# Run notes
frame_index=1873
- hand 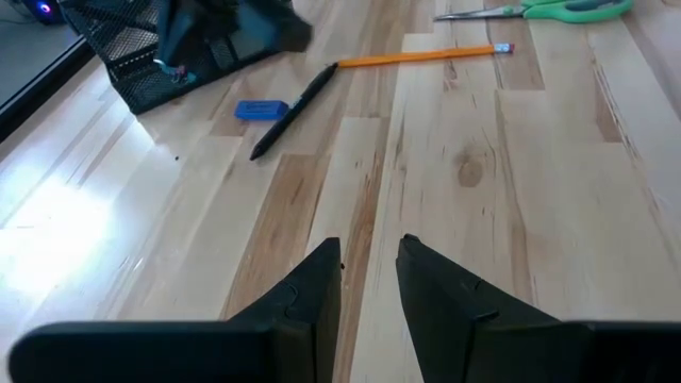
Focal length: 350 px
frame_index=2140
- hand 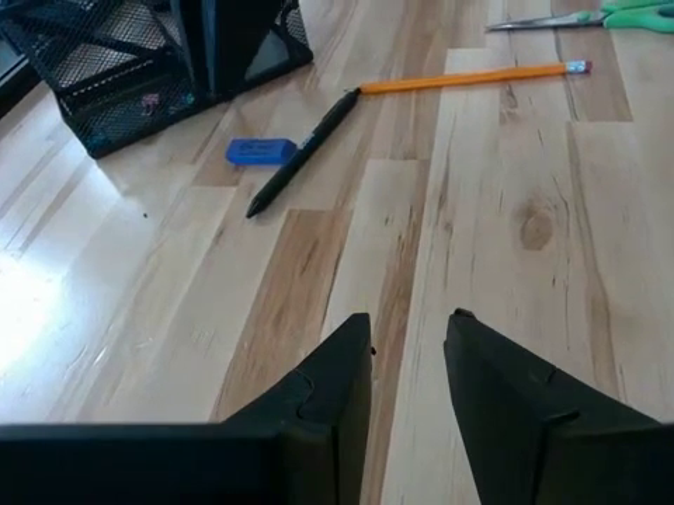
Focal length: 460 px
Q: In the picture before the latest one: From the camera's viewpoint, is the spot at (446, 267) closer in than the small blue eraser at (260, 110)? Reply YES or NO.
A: YES
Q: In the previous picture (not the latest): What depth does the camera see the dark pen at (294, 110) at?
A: 316 mm
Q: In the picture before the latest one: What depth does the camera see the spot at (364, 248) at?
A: 227 mm
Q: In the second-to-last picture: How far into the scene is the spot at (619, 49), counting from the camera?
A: 315 mm
